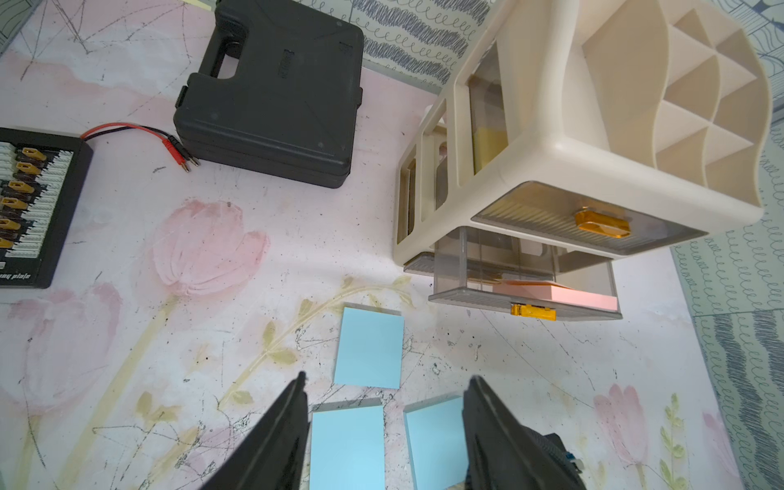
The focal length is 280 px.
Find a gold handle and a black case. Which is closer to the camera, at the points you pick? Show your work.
Gold handle: pixel (592, 221), depth ≈ 20.3 cm
Black case: pixel (270, 119), depth ≈ 30.8 cm
Depths: 20.3 < 30.8
Closer to the camera: gold handle
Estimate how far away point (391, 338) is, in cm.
33.1
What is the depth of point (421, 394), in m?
0.332
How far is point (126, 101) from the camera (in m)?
0.327
